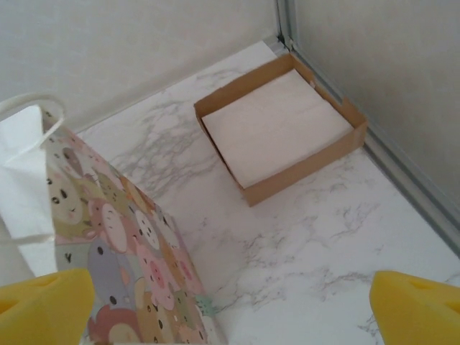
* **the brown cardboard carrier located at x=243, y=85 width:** 0.216 m.
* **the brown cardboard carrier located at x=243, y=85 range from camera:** 0.522 m.
